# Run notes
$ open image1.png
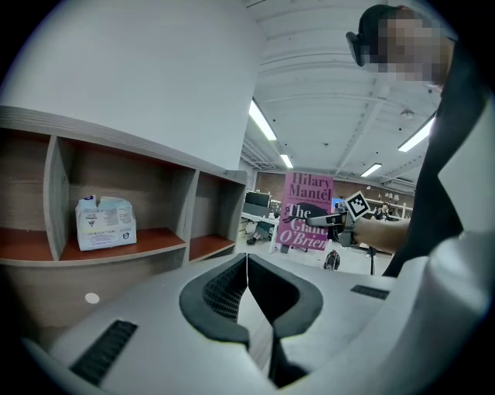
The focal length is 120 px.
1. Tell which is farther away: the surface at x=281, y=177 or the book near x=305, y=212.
the surface at x=281, y=177
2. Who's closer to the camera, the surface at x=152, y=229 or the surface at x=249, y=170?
the surface at x=152, y=229
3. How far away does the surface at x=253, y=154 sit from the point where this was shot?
3.932m
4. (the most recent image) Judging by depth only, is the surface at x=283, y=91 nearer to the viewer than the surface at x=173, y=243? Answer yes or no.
no
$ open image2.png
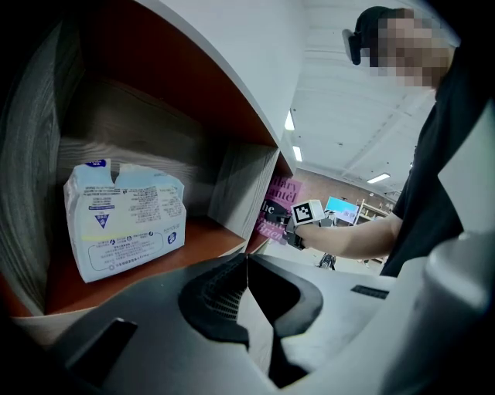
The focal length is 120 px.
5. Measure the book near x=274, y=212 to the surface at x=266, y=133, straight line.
0.326m
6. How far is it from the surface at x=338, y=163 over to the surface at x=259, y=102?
4.514m
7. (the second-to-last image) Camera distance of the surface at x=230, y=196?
0.539m
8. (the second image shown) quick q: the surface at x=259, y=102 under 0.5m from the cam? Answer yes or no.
yes
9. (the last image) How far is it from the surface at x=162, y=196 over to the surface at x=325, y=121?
2.893m
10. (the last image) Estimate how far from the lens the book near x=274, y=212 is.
0.442m
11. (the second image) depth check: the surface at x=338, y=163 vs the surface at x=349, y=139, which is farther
the surface at x=338, y=163
